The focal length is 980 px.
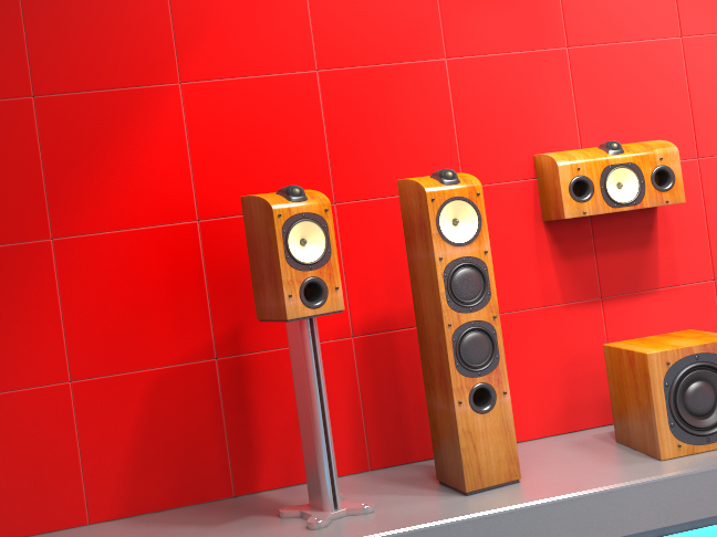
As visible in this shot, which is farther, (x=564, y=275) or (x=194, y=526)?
(x=564, y=275)

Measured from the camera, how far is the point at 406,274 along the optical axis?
3.69m

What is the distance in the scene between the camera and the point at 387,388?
12.1 feet

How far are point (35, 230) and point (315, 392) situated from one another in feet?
3.82

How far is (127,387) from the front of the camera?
11.5ft

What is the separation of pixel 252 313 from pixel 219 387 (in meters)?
0.29

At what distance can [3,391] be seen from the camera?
345 cm

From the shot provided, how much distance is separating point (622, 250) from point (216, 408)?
168 centimetres

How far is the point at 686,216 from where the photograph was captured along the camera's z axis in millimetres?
3892

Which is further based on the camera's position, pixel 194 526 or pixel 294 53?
pixel 294 53

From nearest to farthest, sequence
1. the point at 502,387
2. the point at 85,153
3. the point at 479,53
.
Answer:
the point at 502,387 → the point at 85,153 → the point at 479,53

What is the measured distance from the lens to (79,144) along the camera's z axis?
3.48m

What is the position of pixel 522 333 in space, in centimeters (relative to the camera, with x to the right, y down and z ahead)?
(63, 25, 377)

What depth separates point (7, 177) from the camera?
3443mm

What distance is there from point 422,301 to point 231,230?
0.78m

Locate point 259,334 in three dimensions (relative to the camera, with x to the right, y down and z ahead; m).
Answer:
(-0.36, 0.24, 3.60)

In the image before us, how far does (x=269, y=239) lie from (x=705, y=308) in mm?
1895

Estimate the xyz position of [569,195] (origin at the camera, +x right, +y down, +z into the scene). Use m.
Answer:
(0.77, -0.27, 3.56)

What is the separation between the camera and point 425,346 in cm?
330

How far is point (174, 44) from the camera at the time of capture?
3.54 meters

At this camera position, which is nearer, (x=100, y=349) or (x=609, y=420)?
(x=100, y=349)

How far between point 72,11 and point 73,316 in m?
1.07

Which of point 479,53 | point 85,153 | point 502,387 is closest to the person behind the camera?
point 502,387
